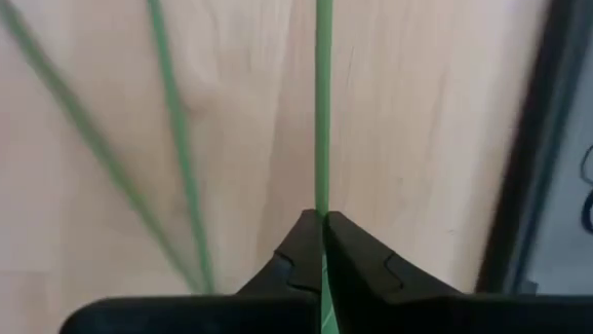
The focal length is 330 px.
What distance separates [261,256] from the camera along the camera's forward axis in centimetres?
18.4

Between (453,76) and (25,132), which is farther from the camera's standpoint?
(453,76)

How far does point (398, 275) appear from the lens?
0.07 m

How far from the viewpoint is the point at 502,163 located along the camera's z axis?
8.75 inches

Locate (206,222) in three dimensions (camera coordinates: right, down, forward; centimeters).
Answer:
(-4.7, 2.9, 17.1)

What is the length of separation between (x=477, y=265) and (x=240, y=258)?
168mm

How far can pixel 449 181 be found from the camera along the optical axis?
21.3cm

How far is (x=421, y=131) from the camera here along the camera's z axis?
19.9cm

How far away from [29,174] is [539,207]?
0.29 metres

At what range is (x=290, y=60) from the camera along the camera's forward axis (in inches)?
6.64

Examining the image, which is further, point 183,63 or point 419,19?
point 419,19

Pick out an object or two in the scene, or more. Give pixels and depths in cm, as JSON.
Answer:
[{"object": "thin green tulip stem", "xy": [322, 135], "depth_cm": 18.1}]

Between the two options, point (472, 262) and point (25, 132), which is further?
point (472, 262)

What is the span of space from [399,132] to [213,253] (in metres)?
0.12

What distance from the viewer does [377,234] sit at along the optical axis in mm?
204

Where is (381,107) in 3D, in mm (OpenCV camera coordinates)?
(48, -34, 189)

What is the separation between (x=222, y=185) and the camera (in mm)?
170

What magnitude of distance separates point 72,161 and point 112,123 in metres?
0.03
